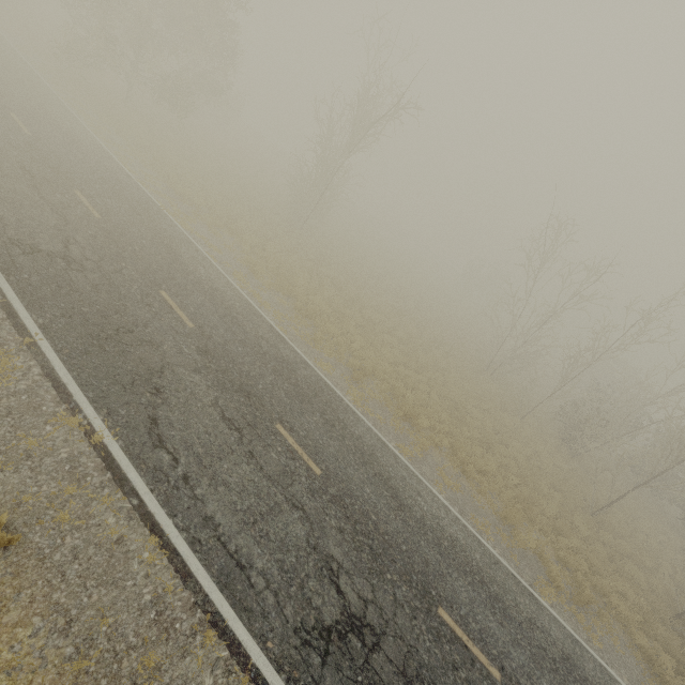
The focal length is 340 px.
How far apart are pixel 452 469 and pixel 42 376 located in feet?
42.7

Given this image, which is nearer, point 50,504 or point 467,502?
point 50,504

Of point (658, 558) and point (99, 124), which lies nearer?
point (658, 558)

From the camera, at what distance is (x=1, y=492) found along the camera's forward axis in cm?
543

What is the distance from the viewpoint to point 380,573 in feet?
25.7

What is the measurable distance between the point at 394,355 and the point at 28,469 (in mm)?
15143

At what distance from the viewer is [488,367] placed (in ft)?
87.2

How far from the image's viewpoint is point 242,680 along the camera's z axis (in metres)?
5.29

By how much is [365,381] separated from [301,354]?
3.28 metres

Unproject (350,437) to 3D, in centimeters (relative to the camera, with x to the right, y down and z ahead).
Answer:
(26, 304, 1098)

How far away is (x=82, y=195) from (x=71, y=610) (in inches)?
527

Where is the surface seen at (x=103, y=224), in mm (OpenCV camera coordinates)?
(-8392, -4149, 12016)

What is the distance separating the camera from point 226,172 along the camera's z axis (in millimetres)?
26359

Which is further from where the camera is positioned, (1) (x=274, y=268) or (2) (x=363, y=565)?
(1) (x=274, y=268)

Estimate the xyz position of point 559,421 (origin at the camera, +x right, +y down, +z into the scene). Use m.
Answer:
(16.10, 5.84, 25.44)

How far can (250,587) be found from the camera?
6234 mm

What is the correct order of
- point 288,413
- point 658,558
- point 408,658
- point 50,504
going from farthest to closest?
1. point 658,558
2. point 288,413
3. point 408,658
4. point 50,504

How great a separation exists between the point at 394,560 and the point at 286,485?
10.5 feet

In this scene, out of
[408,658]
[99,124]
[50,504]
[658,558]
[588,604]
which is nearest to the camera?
[50,504]

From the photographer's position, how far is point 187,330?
10359mm

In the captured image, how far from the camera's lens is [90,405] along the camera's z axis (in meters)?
7.11

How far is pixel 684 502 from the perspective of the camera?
23.1 m
